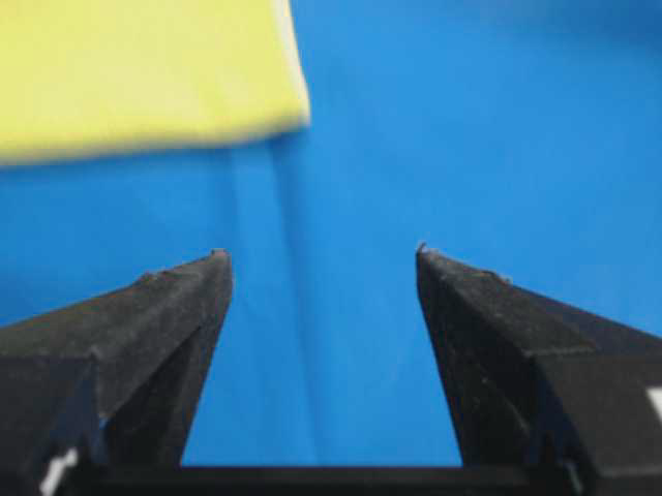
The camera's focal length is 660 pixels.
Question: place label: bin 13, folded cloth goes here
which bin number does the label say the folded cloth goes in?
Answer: bin 13

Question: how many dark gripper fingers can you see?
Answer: there are two dark gripper fingers.

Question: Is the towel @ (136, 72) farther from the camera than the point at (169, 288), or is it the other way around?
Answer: The towel @ (136, 72)

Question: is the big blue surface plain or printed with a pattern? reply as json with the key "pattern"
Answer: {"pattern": "plain"}

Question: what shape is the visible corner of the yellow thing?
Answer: it's a roughly square corner, slightly rounded at the tip.

